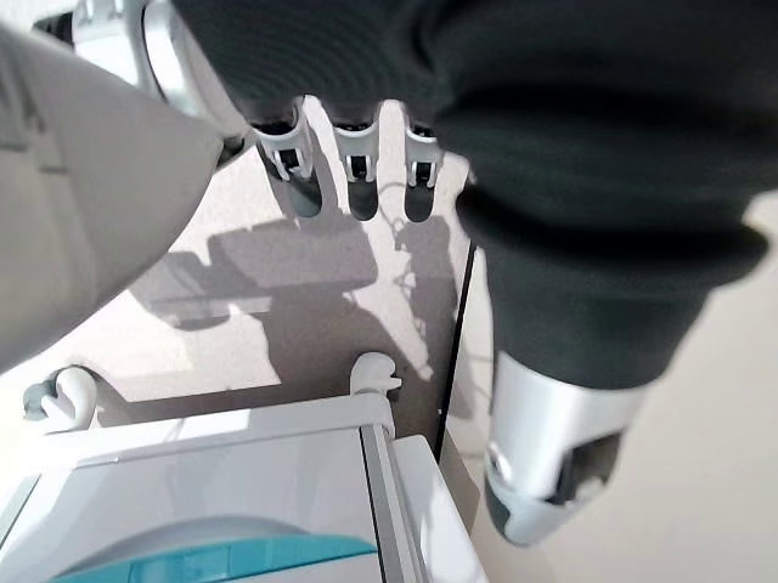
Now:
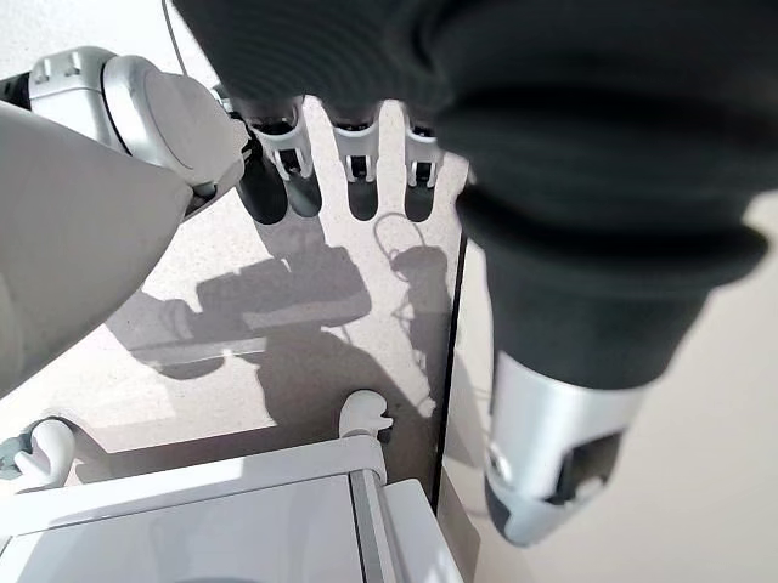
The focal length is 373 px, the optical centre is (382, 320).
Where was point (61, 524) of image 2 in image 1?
[87, 464]
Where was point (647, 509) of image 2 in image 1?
[647, 465]
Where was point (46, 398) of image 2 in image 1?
[70, 348]
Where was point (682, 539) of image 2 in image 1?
[679, 492]
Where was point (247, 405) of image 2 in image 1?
[261, 361]
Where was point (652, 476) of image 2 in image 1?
[654, 434]
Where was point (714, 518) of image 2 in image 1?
[712, 472]
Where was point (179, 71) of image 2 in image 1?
hidden
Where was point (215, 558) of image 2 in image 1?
[234, 497]
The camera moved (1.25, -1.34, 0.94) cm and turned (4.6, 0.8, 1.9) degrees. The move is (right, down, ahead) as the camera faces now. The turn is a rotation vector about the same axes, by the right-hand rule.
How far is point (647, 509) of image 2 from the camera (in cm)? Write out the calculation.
Same point in image 1: (647, 465)
Lens distortion: small
Corrected for the turn = (647, 465) rotated by (-4.6, -0.8, -1.9) degrees = (653, 490)
Shift in y = 490 - 509 = -19 px
Pixels from centre = 490 - 320 = 170 px
Depth = (focal length × move down - pixels from centre × move ahead) / shift = (373 × (-1.34) - 170 × 0.94) / (-19) = (-499.82 - 159.8) / (-19) = -659.62 / (-19) = 34.7 cm
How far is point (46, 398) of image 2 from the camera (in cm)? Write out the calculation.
Same point in image 1: (70, 348)
Lens distortion: too large to triangulate
Depth by eye ≈ 67.2 cm
